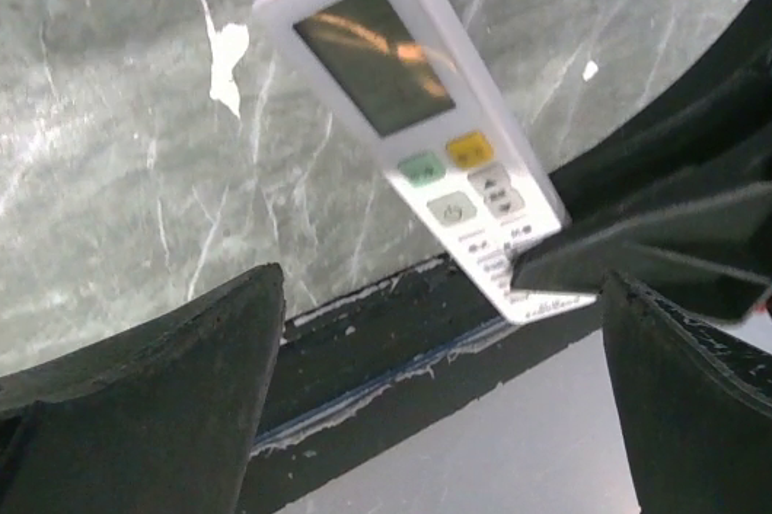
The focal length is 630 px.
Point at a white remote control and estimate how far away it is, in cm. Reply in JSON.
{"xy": [353, 12], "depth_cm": 13.1}
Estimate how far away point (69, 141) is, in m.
0.206
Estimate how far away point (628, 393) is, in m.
0.123
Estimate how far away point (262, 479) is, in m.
0.319
